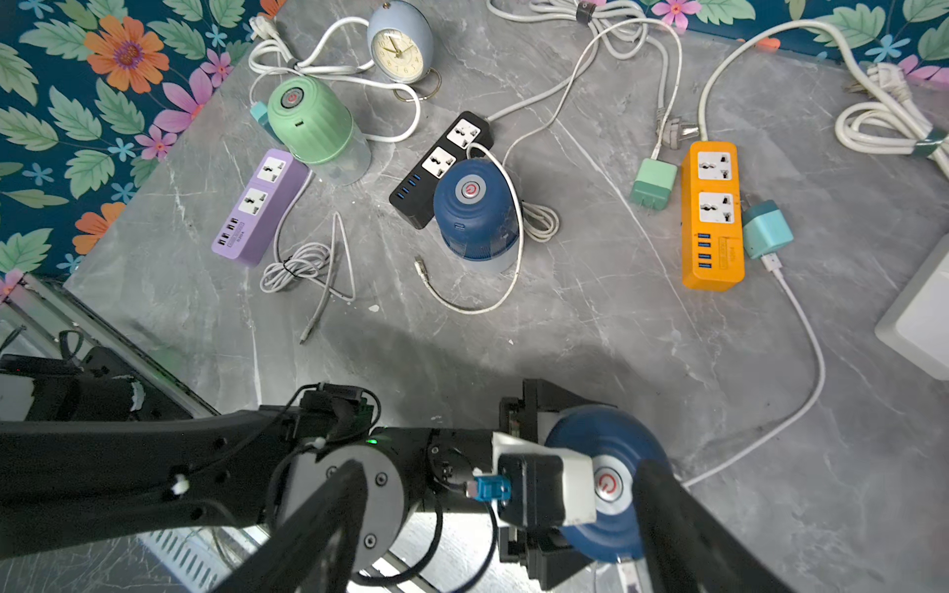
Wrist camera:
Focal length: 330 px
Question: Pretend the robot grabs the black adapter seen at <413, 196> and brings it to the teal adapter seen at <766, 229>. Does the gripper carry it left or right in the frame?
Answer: right

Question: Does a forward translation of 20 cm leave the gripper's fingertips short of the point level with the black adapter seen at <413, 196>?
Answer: yes

